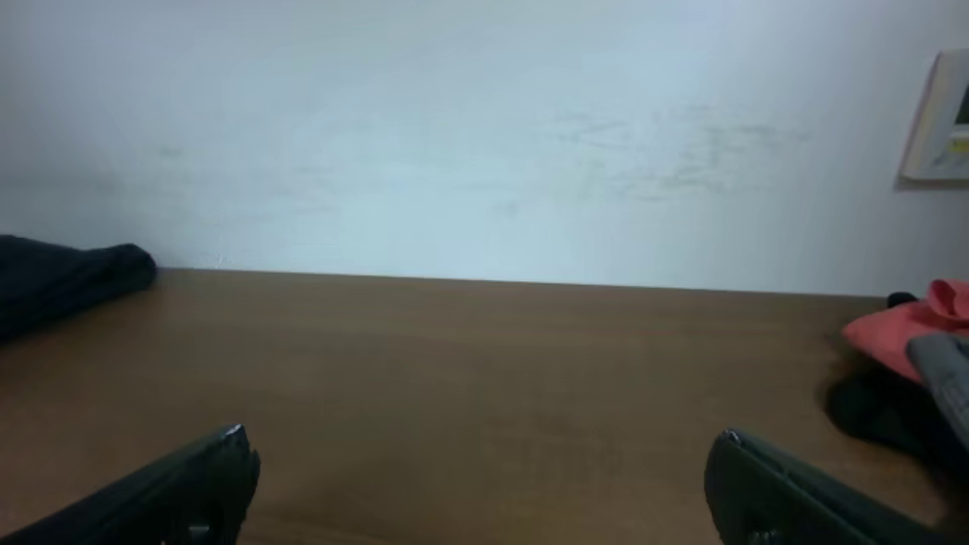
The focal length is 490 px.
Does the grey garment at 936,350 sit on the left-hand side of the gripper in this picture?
no

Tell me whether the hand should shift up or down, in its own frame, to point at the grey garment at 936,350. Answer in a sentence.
In the gripper frame, the vertical direction toward the grey garment at 936,350 is down.

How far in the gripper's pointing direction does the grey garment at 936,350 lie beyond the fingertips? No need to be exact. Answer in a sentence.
Counting only the direction the gripper points, the grey garment at 936,350 is ahead of the jaw tips by 23 centimetres.

